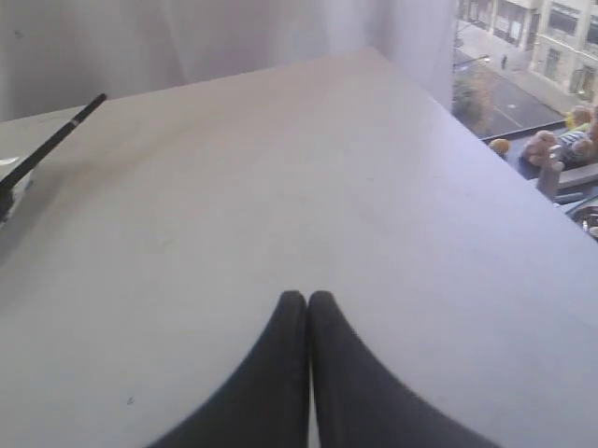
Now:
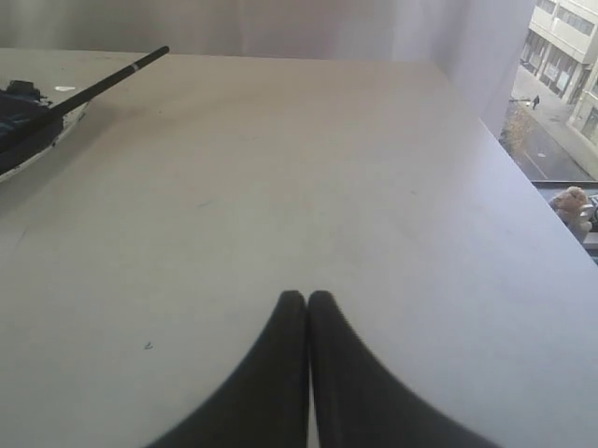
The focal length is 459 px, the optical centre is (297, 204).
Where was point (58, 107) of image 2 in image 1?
[4, 181]
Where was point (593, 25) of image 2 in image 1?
out of view
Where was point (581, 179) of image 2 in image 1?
[551, 121]
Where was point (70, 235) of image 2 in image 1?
[35, 309]
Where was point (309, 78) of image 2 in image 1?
[252, 91]
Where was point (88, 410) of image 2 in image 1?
out of view
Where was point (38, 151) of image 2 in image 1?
out of view
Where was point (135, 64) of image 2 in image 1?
[73, 120]
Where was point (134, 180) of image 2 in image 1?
[91, 237]
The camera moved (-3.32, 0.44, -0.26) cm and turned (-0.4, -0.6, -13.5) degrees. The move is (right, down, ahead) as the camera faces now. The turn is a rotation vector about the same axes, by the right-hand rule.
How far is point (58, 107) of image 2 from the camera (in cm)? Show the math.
Match in image 1: (4, 181)
Lens distortion: small
Corrected for the turn = (4, 181) rotated by (0.4, 0.6, 13.5) degrees = (24, 111)
Disparity in x = 24 - 58 = -34 px
Pixels from centre = 24 - 297 = -273 px
Depth = (focal length * move right - pixels from centre * move ahead) / disparity = (459 * (-3.32) - (-273) * (-0.26)) / (-34) = (-1523.88 - 70.98) / (-34) = -1594.86 / (-34) = 46.9 cm
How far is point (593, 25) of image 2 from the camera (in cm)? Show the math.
Match in image 1: out of view, so can't triangulate
Estimated depth ~ 246.3 cm
